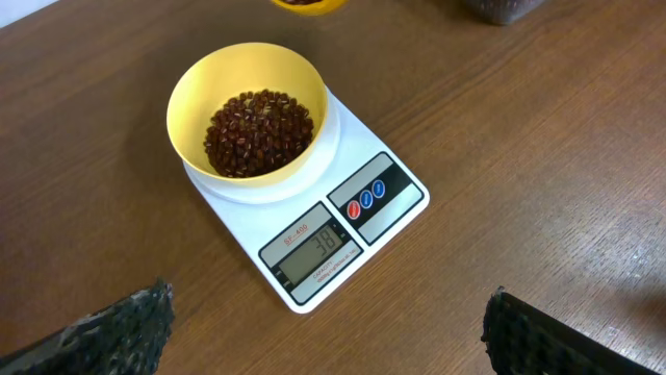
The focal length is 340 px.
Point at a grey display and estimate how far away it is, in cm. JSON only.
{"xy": [317, 248], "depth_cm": 27.7}
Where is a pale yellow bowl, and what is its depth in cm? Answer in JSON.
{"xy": [248, 67], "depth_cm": 28.7}
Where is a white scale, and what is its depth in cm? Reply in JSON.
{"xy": [310, 224], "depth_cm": 28.2}
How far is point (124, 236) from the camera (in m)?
0.302
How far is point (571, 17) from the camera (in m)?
0.393
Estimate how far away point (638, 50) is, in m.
0.373
